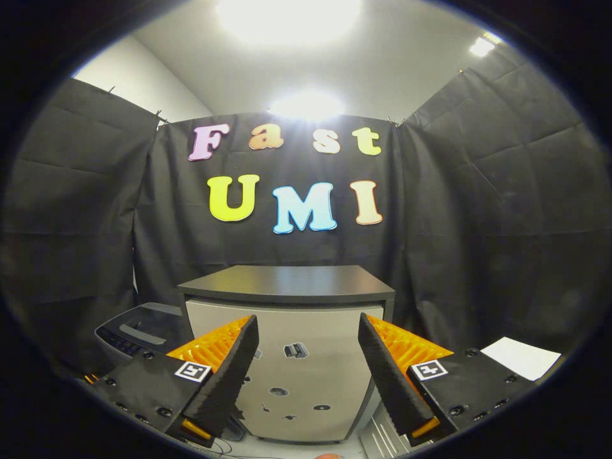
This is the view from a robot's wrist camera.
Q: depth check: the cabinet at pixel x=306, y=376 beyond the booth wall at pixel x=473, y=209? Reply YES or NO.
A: NO
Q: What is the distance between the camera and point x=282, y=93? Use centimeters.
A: 231.2 centimeters
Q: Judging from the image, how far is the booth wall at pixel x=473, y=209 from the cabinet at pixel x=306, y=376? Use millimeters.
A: 955 millimeters
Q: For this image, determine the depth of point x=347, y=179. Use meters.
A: 1.210 meters
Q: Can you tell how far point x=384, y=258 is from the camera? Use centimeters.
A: 112.5 centimeters
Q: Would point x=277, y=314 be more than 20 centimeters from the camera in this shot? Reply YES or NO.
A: YES
